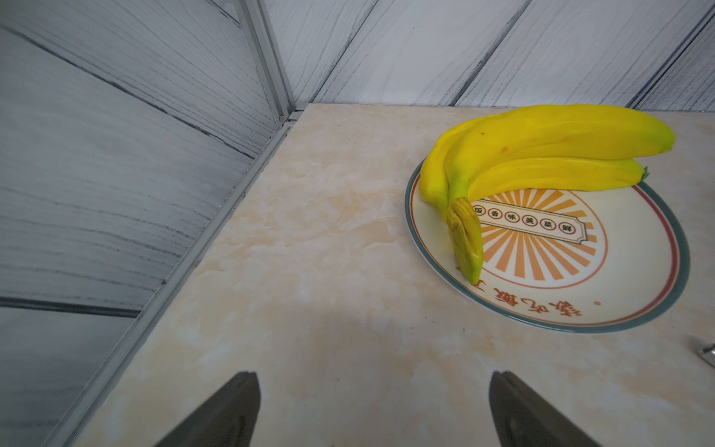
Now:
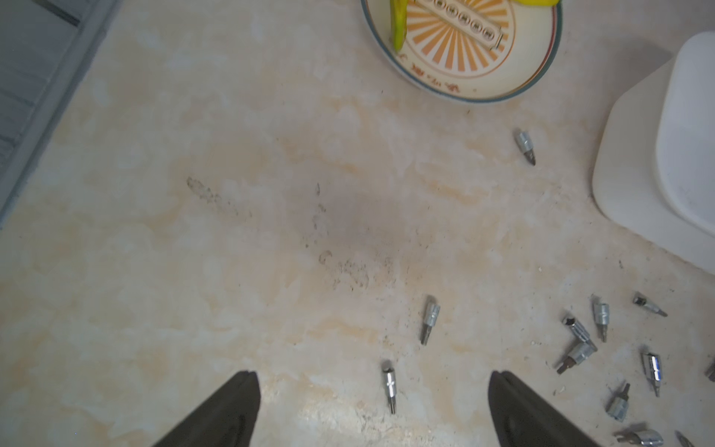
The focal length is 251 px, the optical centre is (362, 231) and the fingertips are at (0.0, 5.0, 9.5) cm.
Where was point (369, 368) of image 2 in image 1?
out of view
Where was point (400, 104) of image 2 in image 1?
[495, 342]
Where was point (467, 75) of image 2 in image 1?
[570, 282]
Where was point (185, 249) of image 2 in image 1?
out of view
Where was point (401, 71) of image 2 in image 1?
[489, 308]
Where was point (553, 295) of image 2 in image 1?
out of view
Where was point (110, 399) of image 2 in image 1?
out of view
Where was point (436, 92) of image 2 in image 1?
[547, 326]
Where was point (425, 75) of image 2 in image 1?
[519, 300]
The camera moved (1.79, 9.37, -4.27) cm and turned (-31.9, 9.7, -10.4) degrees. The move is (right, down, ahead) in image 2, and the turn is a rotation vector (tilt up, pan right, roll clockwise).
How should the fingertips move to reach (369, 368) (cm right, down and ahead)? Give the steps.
In image 1: out of view, so can't triangulate
Depth ~ 20.9 cm
Right of the camera ~ 0.5 cm
Down from the camera ~ 10.7 cm
From the fingertips = (right, down, depth) - fingertips = (0.5, 10.7, 20.9) - (0.0, 5.0, 9.5) = (0.5, 5.7, 11.4) cm
If I closed now, would that point be between the fingertips? no
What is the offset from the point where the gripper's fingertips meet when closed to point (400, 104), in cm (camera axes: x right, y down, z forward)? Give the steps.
In image 1: (495, 342)
Lens distortion: small, but non-square pixels can throw off triangulation
Depth ~ 24.0 cm
Right of the camera ~ 3.6 cm
Down from the camera ~ -11.4 cm
From the fingertips = (right, down, depth) - fingertips = (3.6, -11.4, 24.0) - (0.0, 5.0, 9.5) = (3.6, -16.4, 14.5) cm
If I closed now, would that point be between the fingertips? no
